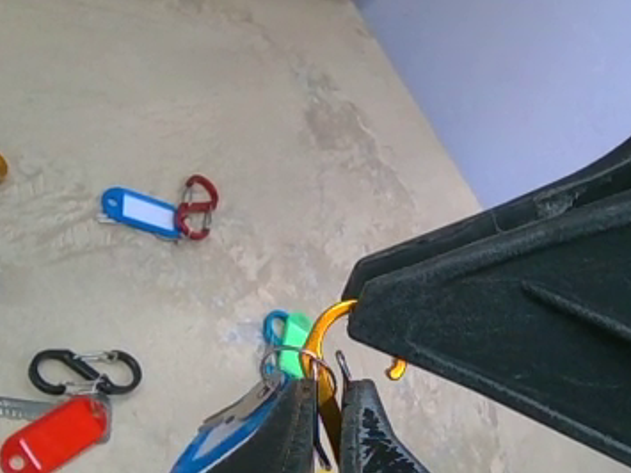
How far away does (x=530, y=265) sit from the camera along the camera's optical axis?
13.6 centimetres

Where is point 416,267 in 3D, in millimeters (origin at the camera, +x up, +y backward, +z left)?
(-6, -140, -21)

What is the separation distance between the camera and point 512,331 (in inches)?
5.44

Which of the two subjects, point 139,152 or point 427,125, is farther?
point 427,125

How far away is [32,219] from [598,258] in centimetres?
29.2

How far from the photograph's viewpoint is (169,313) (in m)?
0.38

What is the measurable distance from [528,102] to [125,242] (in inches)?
16.83

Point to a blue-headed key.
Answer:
(212,448)

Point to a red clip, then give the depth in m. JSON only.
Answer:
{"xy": [198, 208], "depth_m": 0.418}

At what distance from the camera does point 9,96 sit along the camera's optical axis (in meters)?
0.38

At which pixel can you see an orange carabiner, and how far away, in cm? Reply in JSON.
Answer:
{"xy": [315, 340], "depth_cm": 15.0}

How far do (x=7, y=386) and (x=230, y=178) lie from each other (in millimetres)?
202

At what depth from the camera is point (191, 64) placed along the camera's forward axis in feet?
1.61

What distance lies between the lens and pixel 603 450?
5.29 inches

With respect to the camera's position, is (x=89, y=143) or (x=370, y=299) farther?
(x=89, y=143)

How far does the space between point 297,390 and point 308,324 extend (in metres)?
0.29

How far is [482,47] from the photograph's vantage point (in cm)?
66.7

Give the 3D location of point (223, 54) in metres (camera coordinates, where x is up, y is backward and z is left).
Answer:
(0.132, -0.520, 0.067)

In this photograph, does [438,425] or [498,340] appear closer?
[498,340]

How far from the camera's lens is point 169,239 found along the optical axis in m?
0.40
